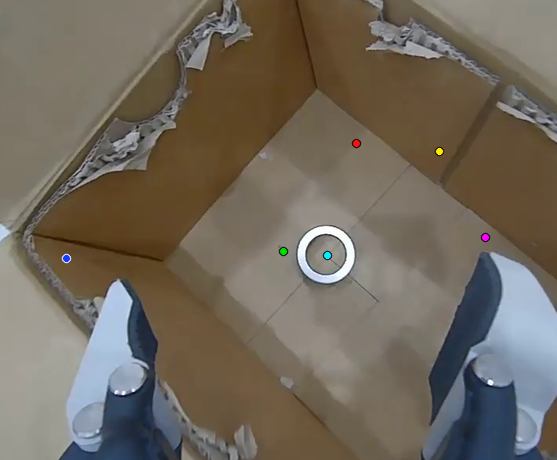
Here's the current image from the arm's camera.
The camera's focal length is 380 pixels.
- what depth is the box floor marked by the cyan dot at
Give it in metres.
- 0.338 m.
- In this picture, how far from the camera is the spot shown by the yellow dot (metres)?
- 0.277 m.
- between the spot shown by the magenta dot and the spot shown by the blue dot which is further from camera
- The spot shown by the magenta dot.
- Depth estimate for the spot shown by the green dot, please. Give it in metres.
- 0.348 m.
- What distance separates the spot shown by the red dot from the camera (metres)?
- 0.347 m.
